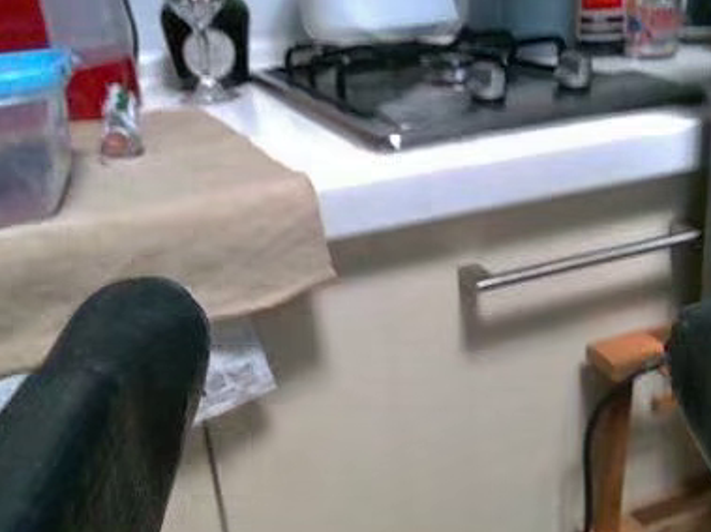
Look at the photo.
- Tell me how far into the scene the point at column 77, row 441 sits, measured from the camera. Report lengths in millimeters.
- Close to 66 mm.
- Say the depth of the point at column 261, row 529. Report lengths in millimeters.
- About 555 mm from the camera.
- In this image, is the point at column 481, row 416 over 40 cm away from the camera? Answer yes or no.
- Yes
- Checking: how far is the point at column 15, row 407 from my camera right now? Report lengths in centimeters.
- I'd estimate 7.0 cm.
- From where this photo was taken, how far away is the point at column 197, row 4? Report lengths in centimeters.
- The point at column 197, row 4 sits about 79.0 cm away.
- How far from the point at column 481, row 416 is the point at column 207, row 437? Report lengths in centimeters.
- About 20.5 cm apart.
